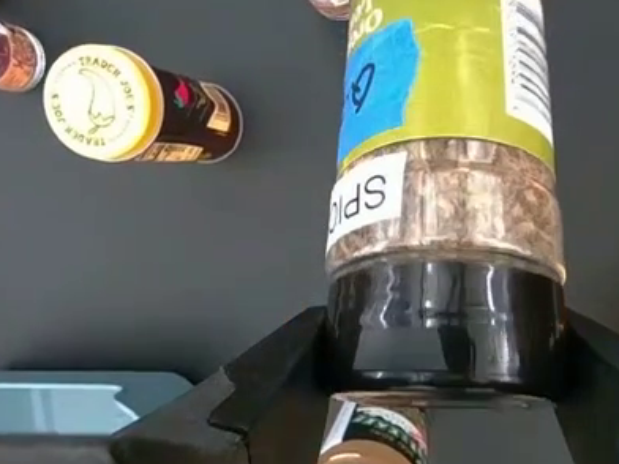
Camera-to-dark-lidded jar at pixel (x=444, y=196) range? -> roughly 83 mm
How far off is the spot at (x=43, y=73) from whoever took this picture? -> roughly 369 mm
what is distance of the spot at (x=485, y=346) to the camera -> roughly 74 mm
What's the distance between the spot at (x=43, y=73) and the dark-lidded jar at pixel (x=444, y=196)? -> roughly 360 mm
is the spot at (x=187, y=362) nearer to camera compared to the spot at (x=354, y=270) -> no
